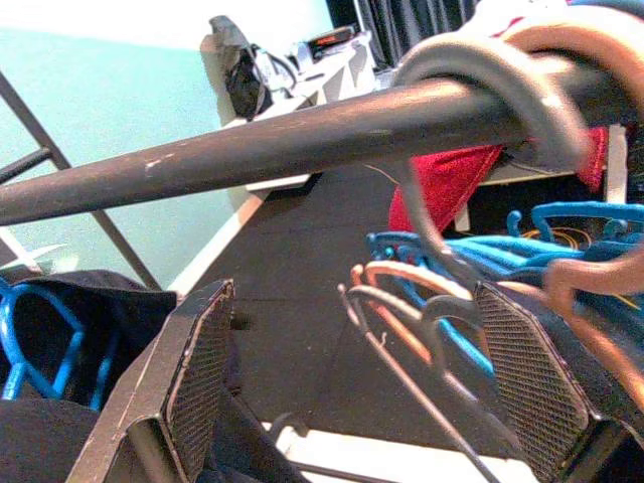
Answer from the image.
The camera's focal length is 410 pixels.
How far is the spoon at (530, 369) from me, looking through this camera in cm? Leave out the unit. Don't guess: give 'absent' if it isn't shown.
absent
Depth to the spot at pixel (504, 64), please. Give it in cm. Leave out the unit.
8.5
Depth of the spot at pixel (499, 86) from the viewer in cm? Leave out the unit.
8.6
